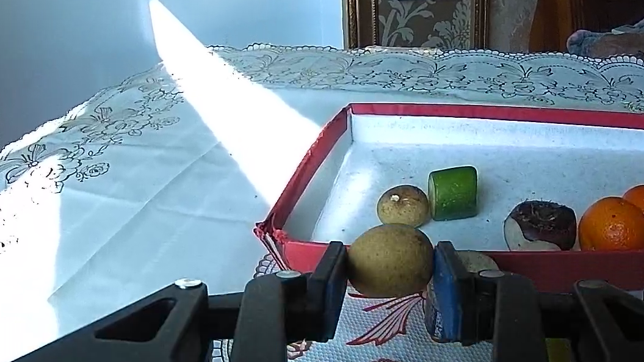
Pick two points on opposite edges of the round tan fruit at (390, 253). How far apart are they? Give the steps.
Actual span ~ 2.4 cm
Opposite edges: (390, 224), (390, 297)
Span in pixels = 297 - 224 = 73 px
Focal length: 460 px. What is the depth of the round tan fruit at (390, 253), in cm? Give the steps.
Depth = focal length * actual span / span in pixels = 460 * 2.4 / 73 = 15.1 cm
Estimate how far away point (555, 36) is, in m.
1.229
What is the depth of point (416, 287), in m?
0.142
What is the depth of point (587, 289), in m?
0.090
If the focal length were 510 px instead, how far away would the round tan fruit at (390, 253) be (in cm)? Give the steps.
Depth = focal length * actual span / span in pixels = 510 * 2.4 / 73 = 16.8 cm
